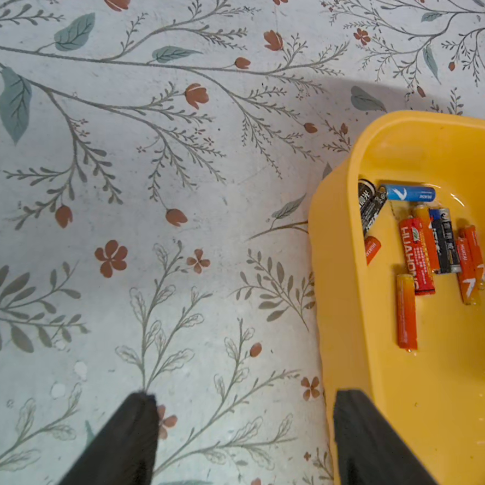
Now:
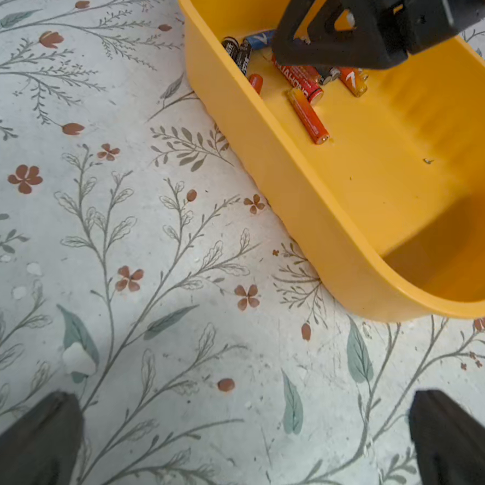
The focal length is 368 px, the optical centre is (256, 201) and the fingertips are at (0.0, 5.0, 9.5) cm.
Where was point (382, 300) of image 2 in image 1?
out of view
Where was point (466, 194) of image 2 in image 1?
out of view
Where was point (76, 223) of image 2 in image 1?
[137, 333]
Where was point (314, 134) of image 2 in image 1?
[401, 336]
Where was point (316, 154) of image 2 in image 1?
[392, 360]
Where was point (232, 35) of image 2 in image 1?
[373, 173]
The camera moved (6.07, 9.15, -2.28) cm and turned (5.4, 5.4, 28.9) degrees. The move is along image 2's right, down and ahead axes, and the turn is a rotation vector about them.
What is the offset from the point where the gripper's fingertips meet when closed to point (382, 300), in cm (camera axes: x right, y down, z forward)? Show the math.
In image 1: out of view, so can't triangulate
Estimated depth: about 16.3 cm
Right of the camera: about 5.6 cm
Down from the camera: about 4.1 cm
Offset = (right, down, depth) - fingertips = (5.6, 4.1, 16.3) - (0.0, 5.0, 9.5) = (5.6, -0.9, 6.8) cm
Is that point where the fingertips would close? no
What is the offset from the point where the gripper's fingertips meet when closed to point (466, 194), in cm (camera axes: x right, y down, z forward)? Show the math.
In image 1: out of view, so can't triangulate
Estimated depth: about 25.3 cm
Right of the camera: about 14.6 cm
Down from the camera: about -0.5 cm
Offset = (right, down, depth) - fingertips = (14.6, -0.5, 25.3) - (0.0, 5.0, 9.5) = (14.6, -5.5, 15.8) cm
Is that point where the fingertips would close? no
